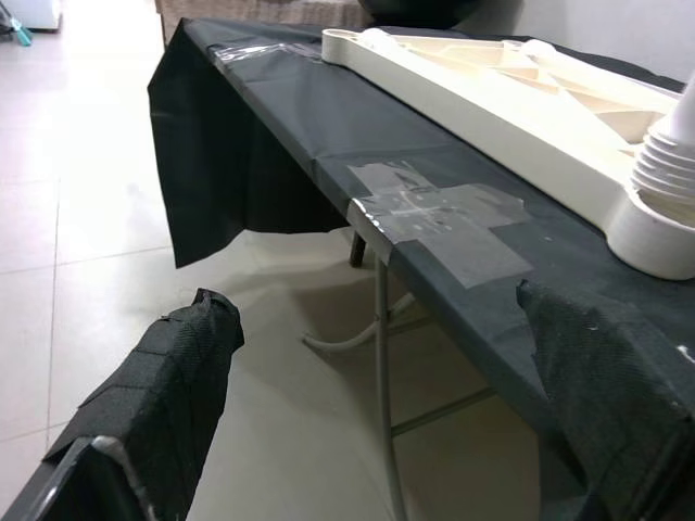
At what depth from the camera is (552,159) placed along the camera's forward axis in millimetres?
346

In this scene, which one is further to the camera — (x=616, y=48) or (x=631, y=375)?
(x=616, y=48)

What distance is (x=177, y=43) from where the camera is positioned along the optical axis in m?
0.740

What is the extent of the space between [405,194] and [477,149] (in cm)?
13.3

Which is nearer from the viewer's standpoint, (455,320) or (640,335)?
(640,335)

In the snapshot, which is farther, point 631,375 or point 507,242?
point 507,242

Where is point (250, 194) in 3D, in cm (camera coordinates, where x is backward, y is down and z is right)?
(-95.8, -14.6, -22.3)

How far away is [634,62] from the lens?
90.4cm

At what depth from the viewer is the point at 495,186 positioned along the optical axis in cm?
35.7

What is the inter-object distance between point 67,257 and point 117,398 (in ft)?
4.564

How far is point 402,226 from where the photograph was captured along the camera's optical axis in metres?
0.288

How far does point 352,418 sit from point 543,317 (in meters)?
0.901

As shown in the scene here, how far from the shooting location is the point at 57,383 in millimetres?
917

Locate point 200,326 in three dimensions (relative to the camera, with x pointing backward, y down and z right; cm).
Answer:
(-8.5, 1.2, -2.9)

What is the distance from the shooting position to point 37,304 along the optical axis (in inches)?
42.62

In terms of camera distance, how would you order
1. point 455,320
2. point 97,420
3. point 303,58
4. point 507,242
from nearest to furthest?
point 97,420 < point 455,320 < point 507,242 < point 303,58

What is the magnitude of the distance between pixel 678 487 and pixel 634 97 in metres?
0.654

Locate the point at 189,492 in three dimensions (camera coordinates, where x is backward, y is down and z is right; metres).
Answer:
(-0.079, 0.042, -0.030)

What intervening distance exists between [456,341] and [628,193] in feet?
0.535

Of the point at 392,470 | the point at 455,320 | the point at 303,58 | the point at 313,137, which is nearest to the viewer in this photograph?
the point at 455,320

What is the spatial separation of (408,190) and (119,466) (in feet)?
0.954

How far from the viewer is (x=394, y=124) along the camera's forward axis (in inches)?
17.48

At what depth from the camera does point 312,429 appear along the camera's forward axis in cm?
90.2
